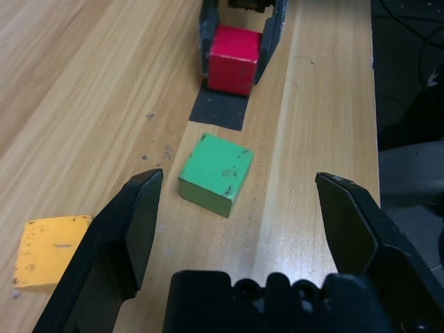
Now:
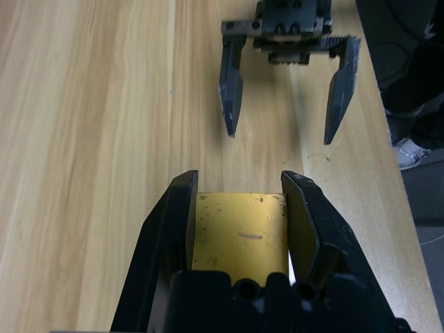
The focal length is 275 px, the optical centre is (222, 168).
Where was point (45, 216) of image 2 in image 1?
[34, 39]
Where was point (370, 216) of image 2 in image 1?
[338, 110]
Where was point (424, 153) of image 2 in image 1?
hidden
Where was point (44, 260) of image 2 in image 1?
[17, 69]
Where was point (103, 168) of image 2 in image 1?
[105, 20]
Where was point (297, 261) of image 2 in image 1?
on the gripper
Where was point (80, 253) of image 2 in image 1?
[55, 72]
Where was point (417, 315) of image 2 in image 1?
hidden
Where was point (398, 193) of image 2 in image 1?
[368, 100]
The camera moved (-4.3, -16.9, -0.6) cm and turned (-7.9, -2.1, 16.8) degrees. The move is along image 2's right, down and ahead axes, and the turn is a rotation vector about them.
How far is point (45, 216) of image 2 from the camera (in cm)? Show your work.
In image 1: (34, 39)
Lens distortion: small
Corrected for the turn = (34, 39) rotated by (7.9, 2.1, -16.8) degrees = (2, 57)
Shift in y = 57 - 216 = -159 px
Pixels from centre = 57 - 168 = -111 px
Depth = (focal length × move down - pixels from centre × move ahead) / shift = (275 × (-16.9) - (-111) × (-0.6)) / (-159) = (-4647.5 - 66.6) / (-159) = -4714.1 / (-159) = 29.6 cm
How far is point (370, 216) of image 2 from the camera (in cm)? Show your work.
In image 1: (338, 110)
Lens distortion: small
Corrected for the turn = (338, 110) rotated by (7.9, 2.1, -16.8) degrees = (327, 33)
Shift in y = 33 - 216 = -183 px
Pixels from centre = 33 - 168 = -135 px
Depth = (focal length × move down - pixels from centre × move ahead) / shift = (275 × (-16.9) - (-135) × (-0.6)) / (-183) = (-4647.5 - 81) / (-183) = -4728.5 / (-183) = 25.8 cm
